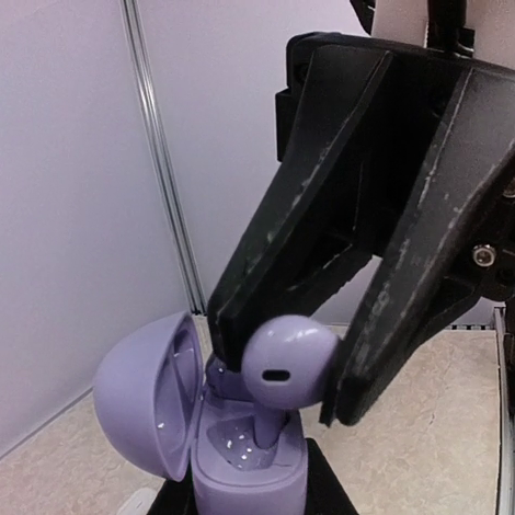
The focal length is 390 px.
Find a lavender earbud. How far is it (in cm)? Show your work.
Position in the image: (288, 355)
Opposite edges: (241, 370), (322, 393)
Size in pixels = sqrt((322 - 241)**2 + (393 - 370)**2) = 84 px
Real size ~ 1.4 cm
Depth = focal length * real size / size in pixels = 390 * 1.4 / 84 = 6.5 cm
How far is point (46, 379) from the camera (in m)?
0.657
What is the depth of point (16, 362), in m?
0.607
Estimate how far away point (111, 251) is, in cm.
81.2
